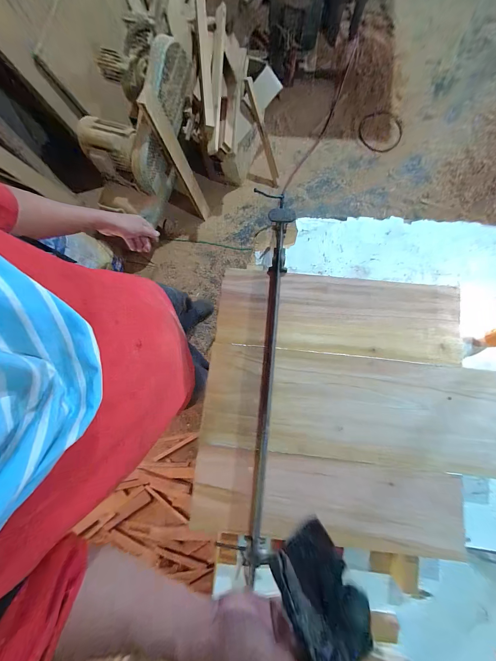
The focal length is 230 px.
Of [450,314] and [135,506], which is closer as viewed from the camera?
[450,314]

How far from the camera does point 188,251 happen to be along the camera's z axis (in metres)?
1.54

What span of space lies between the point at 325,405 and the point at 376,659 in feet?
1.86

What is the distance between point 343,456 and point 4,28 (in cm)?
227.5

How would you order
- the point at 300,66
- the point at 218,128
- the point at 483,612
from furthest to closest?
the point at 300,66 → the point at 218,128 → the point at 483,612

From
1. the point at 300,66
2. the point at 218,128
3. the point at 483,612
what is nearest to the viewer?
the point at 483,612

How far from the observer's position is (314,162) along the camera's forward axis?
1.57 metres

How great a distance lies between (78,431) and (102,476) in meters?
0.09

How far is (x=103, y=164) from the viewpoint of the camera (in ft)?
3.60

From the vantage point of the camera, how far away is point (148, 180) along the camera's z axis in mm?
1124

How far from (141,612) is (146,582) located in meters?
0.03

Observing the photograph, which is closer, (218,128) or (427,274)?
(427,274)

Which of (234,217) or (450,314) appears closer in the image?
(450,314)

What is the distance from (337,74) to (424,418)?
7.365ft

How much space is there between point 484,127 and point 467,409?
80.80 inches

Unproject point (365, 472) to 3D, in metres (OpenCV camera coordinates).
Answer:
(0.271, 0.328, 0.537)

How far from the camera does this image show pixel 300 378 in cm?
57.3

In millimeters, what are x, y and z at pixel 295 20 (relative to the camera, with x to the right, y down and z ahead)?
(284, -1857, 1395)

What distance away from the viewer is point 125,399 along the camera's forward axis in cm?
29.0

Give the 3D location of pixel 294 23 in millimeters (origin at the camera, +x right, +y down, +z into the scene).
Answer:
(280, -1852, 1404)

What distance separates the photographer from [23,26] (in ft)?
3.55

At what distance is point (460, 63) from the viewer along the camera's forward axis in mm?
1620

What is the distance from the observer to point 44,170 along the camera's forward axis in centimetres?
124.4
